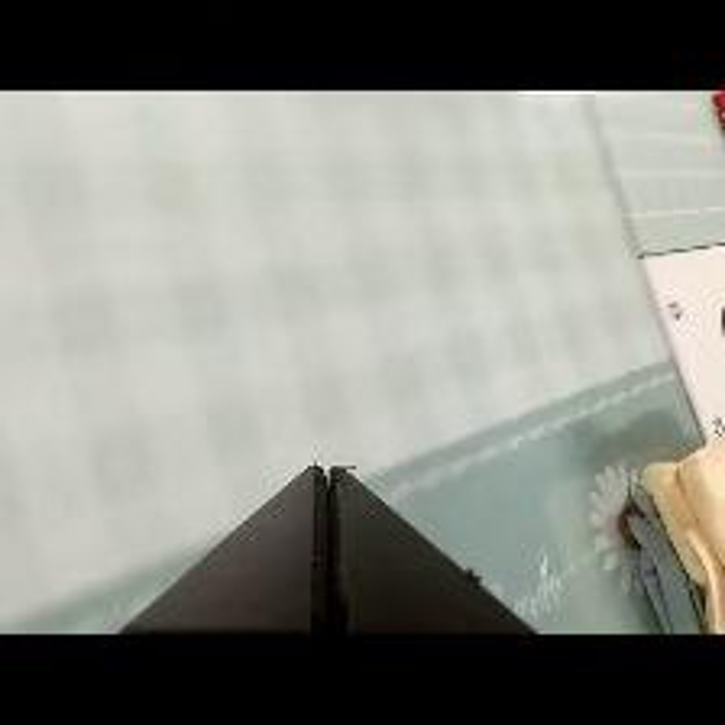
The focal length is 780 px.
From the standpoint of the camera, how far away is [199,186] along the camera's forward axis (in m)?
0.518

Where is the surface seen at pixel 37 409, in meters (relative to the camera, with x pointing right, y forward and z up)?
(-0.166, 0.428, -0.019)

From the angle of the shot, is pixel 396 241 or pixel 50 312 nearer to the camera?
pixel 50 312

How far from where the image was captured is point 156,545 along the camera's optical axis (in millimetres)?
450

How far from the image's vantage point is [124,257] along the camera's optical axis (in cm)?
47.4

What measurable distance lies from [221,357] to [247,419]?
0.043m

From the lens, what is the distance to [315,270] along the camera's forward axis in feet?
1.833

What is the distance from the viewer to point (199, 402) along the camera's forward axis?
1.592 feet

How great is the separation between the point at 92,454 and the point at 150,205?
16.3cm

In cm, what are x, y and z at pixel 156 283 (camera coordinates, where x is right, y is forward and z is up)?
(-11.2, 48.2, 5.7)

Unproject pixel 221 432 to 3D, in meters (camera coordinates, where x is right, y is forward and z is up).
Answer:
(-0.073, 0.489, -0.036)

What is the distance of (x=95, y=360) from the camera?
453 millimetres

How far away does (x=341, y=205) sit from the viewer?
1.931ft

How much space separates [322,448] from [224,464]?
0.072 meters

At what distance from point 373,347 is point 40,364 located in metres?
0.241

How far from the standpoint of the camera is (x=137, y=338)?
0.471m

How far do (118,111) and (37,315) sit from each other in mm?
147

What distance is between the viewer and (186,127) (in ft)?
1.707

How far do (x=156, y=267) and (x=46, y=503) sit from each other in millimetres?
158
